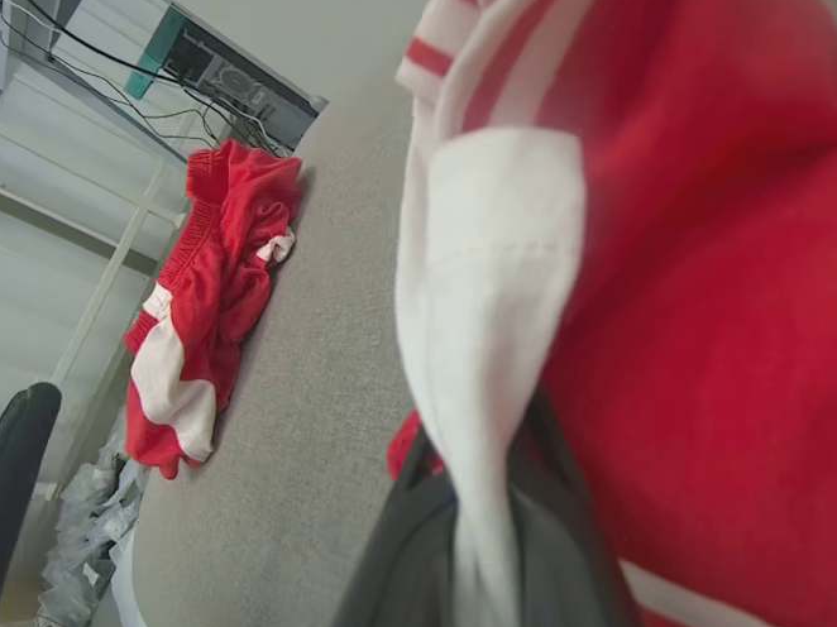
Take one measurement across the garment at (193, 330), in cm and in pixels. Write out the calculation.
Actual size ≈ 22.3 cm
Edge pixels: (145, 462), (260, 150)
Size in pixels = √((260 − 145)² + (462 − 150)²) = 333 px
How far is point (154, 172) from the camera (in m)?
2.223
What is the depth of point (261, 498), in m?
0.296
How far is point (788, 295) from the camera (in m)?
0.119
